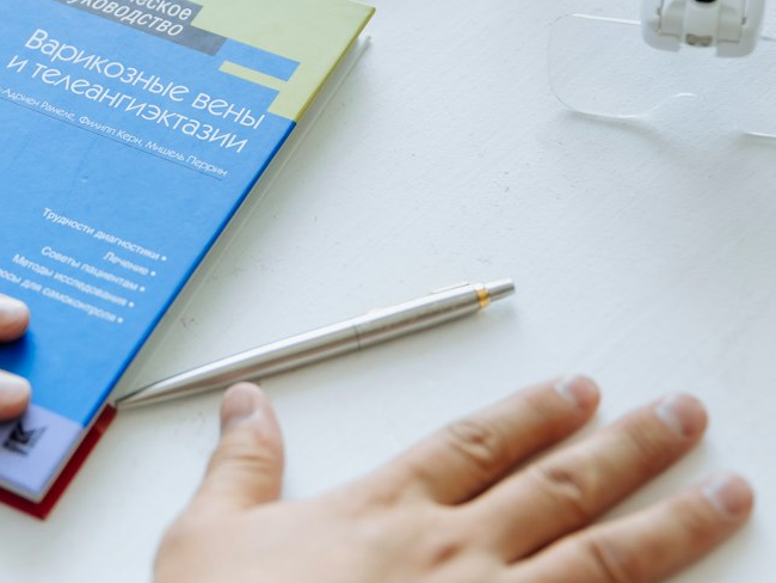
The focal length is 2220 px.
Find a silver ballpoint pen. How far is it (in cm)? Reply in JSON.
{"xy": [322, 342], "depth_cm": 69.5}
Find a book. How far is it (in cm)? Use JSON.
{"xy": [77, 157], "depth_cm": 73.6}
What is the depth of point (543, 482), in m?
0.66
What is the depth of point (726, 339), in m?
0.69
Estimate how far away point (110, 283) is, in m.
0.70
